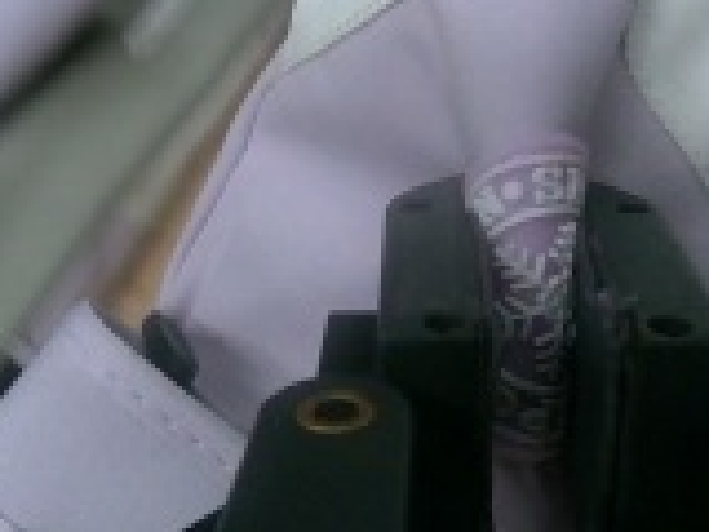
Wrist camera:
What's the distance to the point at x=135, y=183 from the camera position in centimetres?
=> Its depth is about 24.0 cm.
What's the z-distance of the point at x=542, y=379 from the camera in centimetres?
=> It's roughly 9.2 cm from the lens.
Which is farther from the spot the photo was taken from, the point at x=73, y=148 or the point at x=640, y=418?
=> The more distant is the point at x=73, y=148.
